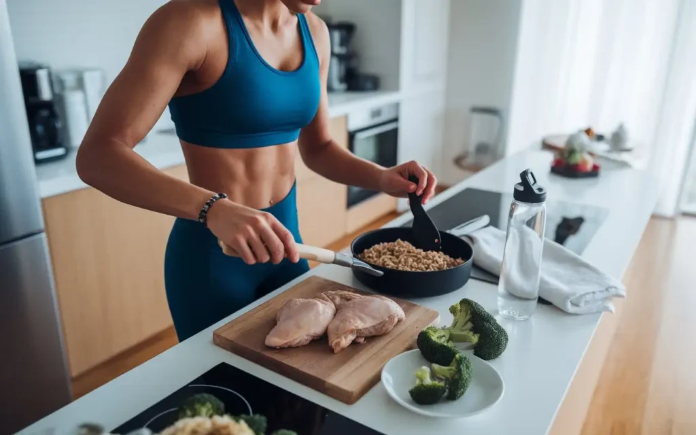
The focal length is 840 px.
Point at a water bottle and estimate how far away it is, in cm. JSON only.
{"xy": [523, 250], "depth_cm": 143.4}
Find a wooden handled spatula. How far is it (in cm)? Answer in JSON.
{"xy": [319, 257], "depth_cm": 130.6}
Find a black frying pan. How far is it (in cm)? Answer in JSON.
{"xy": [419, 279], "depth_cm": 145.7}
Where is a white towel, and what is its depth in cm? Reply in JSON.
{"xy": [555, 273], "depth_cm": 156.4}
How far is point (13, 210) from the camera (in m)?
1.855
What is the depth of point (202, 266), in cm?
156.0
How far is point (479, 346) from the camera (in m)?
1.291
